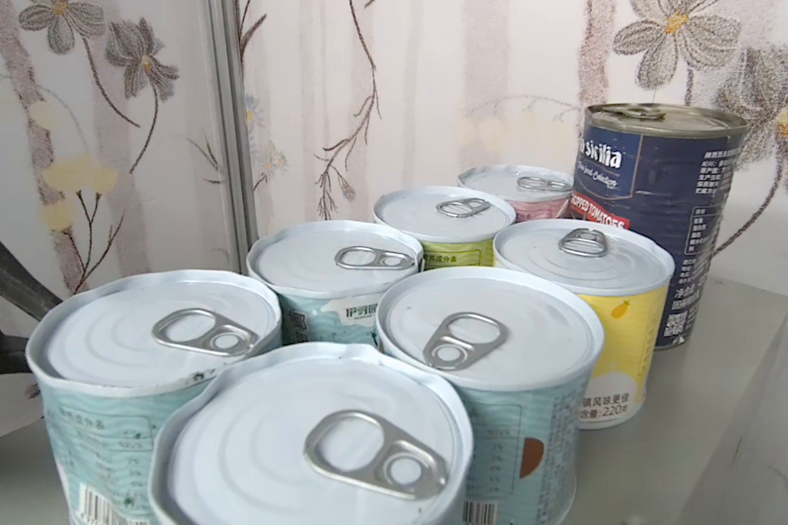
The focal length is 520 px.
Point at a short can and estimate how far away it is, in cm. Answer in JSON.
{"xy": [455, 220], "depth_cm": 26.7}
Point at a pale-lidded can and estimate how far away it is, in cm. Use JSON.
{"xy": [128, 348], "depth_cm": 15.7}
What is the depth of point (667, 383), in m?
0.247
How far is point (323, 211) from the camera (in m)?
0.769
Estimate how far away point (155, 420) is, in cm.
14.1
